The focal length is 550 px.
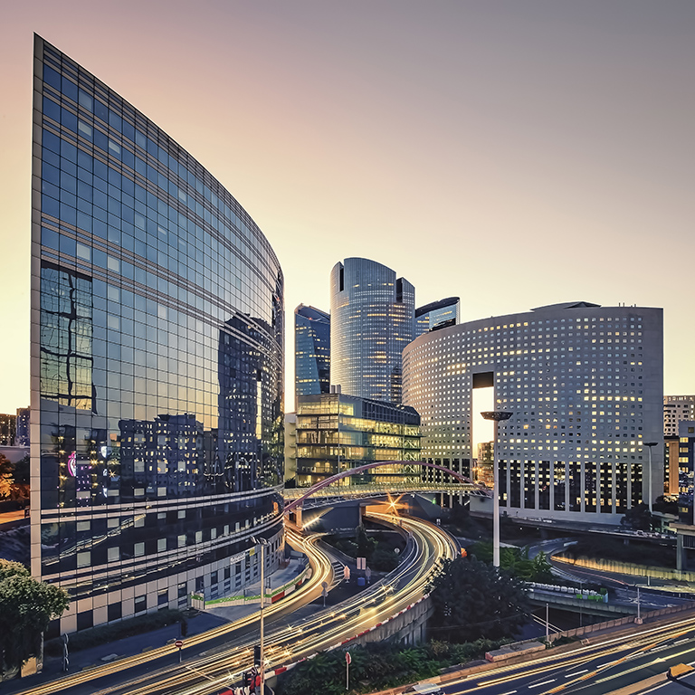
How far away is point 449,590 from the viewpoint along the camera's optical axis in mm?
60719

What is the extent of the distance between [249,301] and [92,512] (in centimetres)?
3718

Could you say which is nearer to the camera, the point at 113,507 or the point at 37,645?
the point at 37,645

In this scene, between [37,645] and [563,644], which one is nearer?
[37,645]

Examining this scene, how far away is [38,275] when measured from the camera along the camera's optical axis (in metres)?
42.8

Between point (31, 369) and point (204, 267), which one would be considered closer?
point (31, 369)

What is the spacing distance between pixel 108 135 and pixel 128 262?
1151 centimetres

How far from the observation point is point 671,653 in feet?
156

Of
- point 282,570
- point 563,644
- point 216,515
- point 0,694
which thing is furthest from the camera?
point 282,570

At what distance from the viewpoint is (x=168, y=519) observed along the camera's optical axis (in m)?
54.7

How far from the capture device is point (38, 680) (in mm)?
37500

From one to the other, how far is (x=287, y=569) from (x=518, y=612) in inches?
1221

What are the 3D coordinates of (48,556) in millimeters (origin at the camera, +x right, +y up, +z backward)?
(-23032, -16133, -42375)

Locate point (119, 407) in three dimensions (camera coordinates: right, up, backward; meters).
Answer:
(-20.78, -5.47, -50.03)

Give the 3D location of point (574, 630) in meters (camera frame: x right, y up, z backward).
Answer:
(22.00, -27.45, -53.41)

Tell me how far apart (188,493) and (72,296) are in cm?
2394

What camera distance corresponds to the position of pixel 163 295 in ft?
186

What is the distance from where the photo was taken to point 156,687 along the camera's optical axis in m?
36.9

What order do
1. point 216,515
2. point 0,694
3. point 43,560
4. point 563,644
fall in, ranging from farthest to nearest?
point 216,515 → point 563,644 → point 43,560 → point 0,694

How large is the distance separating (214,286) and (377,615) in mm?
40883

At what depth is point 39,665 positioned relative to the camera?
3931 centimetres

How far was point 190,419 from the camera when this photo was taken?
197ft

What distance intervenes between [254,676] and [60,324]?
30135mm
